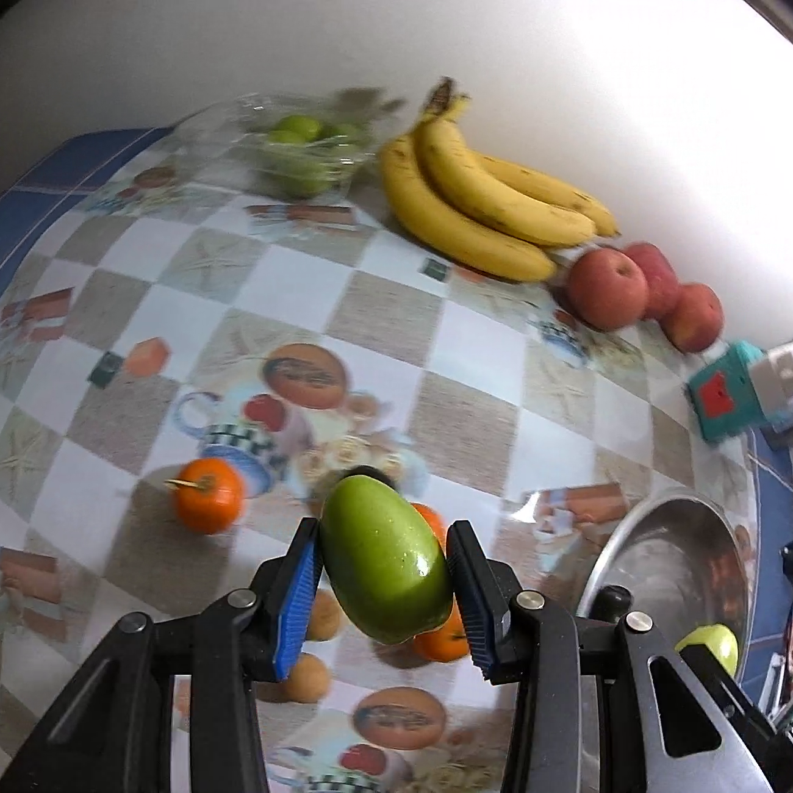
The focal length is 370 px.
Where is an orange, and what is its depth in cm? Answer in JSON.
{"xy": [210, 494], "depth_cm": 15.4}
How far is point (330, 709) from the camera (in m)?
0.151
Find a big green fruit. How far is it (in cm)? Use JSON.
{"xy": [382, 554], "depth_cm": 9.4}
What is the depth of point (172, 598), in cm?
15.8
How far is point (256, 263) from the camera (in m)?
0.237
